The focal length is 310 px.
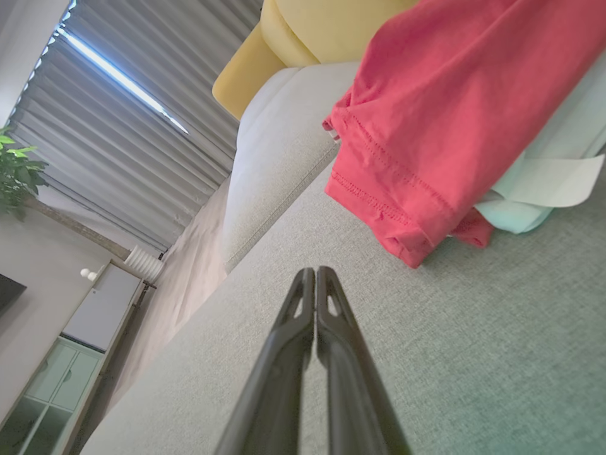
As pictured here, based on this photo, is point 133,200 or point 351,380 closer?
point 351,380

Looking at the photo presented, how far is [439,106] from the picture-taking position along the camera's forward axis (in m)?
0.164

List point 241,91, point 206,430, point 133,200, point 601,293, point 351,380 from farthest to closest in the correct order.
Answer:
point 133,200 → point 241,91 → point 206,430 → point 601,293 → point 351,380

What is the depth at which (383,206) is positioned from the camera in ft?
0.596

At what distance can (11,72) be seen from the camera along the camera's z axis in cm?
301.9

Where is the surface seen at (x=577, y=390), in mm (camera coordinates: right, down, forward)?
(96, 57, 98)

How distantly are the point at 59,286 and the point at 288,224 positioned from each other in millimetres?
3189

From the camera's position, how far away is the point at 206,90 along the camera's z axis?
339.1 centimetres

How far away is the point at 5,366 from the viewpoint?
1975 mm

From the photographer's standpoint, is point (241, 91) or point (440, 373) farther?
point (241, 91)

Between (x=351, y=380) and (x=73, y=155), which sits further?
(x=73, y=155)

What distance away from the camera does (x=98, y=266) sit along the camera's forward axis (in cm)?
317.3

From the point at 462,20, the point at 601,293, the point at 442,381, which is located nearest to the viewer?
the point at 601,293

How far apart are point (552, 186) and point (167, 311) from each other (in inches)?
94.28

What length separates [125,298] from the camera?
2.670 metres

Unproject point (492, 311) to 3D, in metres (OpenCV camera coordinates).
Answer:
(0.085, 0.038, 0.134)

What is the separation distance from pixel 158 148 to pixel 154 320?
204.2cm

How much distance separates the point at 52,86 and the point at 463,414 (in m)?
4.248

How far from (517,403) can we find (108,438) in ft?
1.733

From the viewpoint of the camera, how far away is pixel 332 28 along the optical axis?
2.879 ft

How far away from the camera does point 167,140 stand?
3.536 metres

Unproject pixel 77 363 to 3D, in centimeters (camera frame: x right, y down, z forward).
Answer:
(-149.1, 89.5, 199.2)

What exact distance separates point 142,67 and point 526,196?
3.856 meters
